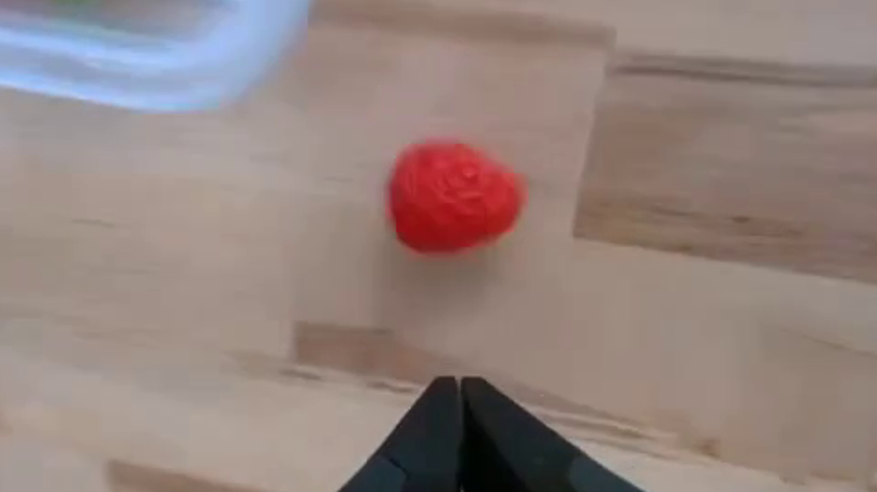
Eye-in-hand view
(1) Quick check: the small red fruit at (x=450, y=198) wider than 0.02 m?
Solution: Yes
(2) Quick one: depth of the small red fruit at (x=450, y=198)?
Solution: It's roughly 0.123 m from the lens.
